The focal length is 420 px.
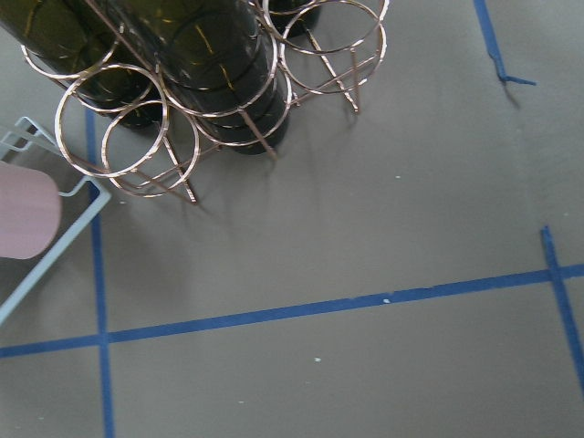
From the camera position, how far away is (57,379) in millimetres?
397

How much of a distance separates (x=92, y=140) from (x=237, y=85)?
222mm

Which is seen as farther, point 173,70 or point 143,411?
point 143,411

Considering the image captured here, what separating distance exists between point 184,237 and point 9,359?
20.8 cm

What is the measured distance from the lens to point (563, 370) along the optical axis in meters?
0.330

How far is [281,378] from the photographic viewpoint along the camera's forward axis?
36.5 cm

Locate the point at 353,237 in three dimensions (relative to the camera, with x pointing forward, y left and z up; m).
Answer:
(0.376, -0.054, -0.014)

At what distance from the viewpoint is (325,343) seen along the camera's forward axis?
1.194ft

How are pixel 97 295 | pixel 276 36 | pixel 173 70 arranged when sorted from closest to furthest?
pixel 173 70
pixel 276 36
pixel 97 295

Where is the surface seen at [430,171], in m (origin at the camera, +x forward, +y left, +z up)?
(0.376, -0.122, 0.045)

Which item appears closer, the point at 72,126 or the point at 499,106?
the point at 499,106

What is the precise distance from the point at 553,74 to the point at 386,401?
0.319 meters

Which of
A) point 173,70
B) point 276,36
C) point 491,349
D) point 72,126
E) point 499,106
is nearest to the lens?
point 173,70

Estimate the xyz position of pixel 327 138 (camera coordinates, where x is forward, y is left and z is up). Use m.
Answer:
(0.396, -0.032, 0.078)

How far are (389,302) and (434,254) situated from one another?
57mm

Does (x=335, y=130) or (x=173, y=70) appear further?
(x=335, y=130)

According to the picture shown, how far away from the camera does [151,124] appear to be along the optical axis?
1.393ft

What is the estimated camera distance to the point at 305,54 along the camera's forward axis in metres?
0.415

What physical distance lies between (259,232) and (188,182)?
87 millimetres

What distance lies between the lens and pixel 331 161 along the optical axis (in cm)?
39.1

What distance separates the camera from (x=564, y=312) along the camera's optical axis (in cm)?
33.8

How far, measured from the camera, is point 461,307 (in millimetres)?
351

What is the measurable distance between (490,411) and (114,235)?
0.365 meters
